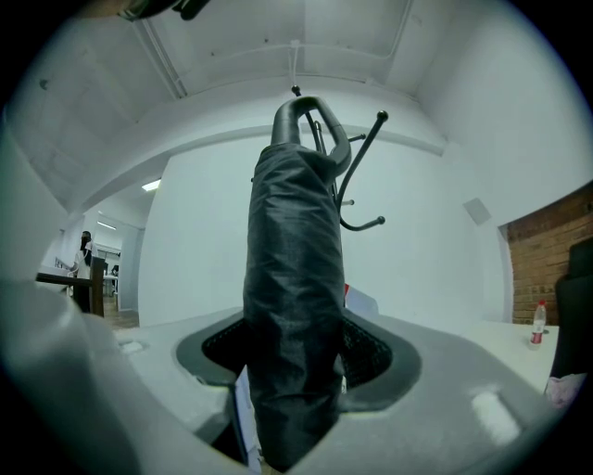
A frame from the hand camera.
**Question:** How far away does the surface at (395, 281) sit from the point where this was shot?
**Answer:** 57.4 centimeters

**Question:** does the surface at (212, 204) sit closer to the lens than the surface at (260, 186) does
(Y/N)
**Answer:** N

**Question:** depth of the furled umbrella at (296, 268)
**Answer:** 7.6 centimeters

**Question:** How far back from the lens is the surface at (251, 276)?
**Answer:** 8.5 centimeters

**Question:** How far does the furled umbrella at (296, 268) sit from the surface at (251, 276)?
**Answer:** 3.1 centimeters

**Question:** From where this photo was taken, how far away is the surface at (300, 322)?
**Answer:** 7.0 centimeters

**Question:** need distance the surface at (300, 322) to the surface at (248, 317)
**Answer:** 3.4 centimeters

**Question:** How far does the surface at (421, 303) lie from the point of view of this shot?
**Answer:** 53.4 centimeters

